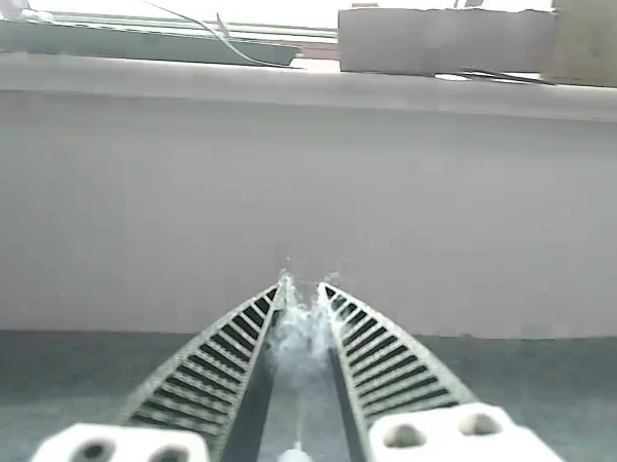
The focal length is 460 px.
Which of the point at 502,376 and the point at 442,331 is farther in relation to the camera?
the point at 442,331

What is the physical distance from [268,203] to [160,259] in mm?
124

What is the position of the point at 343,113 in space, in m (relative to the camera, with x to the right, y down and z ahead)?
(0.034, -0.113, 0.445)

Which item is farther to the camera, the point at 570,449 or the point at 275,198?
the point at 275,198

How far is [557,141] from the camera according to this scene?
462mm

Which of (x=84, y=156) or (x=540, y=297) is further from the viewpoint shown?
(x=540, y=297)

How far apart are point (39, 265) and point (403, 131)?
385 millimetres

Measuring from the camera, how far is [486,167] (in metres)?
0.466

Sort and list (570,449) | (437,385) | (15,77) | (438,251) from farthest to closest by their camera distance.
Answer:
(438,251)
(15,77)
(570,449)
(437,385)

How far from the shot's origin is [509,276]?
0.497 meters

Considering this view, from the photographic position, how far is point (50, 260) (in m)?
0.466

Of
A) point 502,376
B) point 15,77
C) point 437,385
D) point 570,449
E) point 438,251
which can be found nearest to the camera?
point 437,385

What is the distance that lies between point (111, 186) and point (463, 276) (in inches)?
14.51

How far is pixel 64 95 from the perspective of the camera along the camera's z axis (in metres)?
0.425

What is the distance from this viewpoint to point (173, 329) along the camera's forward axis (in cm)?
49.2

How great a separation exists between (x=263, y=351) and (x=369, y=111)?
371 millimetres

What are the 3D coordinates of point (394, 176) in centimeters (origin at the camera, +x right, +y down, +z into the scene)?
(8.6, -5.5, 46.3)

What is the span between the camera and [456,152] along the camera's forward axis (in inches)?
18.13

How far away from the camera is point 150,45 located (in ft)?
1.436

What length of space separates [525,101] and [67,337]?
1.643ft

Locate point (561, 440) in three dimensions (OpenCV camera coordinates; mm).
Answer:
(194, 161, 358)

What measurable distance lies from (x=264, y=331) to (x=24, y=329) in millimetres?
467

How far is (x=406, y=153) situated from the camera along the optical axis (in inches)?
18.03
